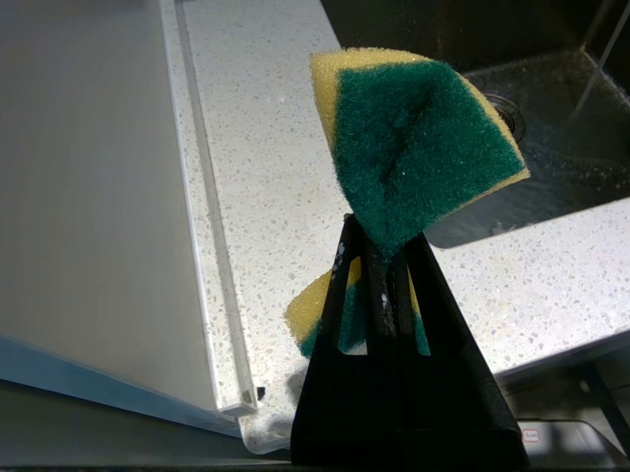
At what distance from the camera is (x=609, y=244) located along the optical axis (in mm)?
318

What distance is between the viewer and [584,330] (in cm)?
29.1

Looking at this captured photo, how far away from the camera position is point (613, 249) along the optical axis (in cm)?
31.6

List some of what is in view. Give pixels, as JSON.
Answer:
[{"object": "green-and-yellow sponge", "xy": [414, 145]}]

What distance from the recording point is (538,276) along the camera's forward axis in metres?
0.312

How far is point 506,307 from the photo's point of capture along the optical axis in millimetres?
304

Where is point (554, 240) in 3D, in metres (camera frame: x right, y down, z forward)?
(0.189, 0.004, 0.324)

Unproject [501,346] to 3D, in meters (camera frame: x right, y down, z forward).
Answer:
(0.133, 0.079, 0.292)

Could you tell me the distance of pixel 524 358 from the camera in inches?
11.29

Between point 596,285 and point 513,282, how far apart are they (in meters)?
0.062

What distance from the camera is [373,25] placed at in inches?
22.25

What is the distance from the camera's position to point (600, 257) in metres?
0.314
